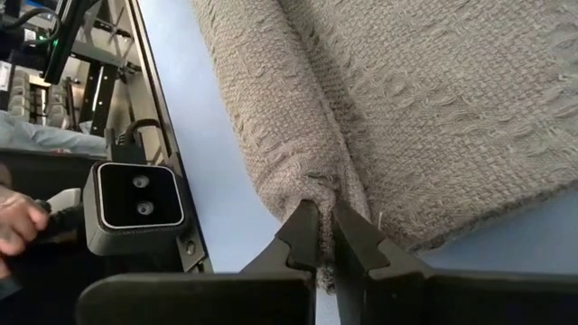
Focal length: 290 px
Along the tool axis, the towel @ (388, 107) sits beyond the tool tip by 2.6 centimeters.
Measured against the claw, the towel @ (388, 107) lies right.
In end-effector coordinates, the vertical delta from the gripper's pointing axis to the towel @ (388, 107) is 3.5 centimeters up.
